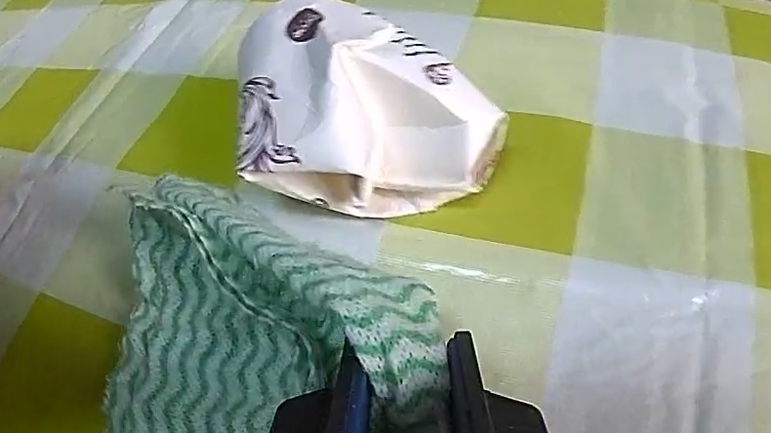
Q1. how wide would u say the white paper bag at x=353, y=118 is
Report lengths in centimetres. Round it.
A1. The estimated width of the white paper bag at x=353, y=118 is 6 centimetres.

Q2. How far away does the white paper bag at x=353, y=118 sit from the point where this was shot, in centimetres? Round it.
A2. The white paper bag at x=353, y=118 appears at a camera distance of 16 centimetres.

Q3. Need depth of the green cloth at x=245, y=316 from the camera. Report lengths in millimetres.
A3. The depth of the green cloth at x=245, y=316 is 150 millimetres.

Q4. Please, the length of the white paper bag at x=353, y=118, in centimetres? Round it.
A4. The longest visible dimension of the white paper bag at x=353, y=118 is 8 centimetres.

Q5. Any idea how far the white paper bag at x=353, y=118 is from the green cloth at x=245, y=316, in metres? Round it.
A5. In the real scene, the white paper bag at x=353, y=118 and the green cloth at x=245, y=316 are separated by 0.06 metres, point to point.

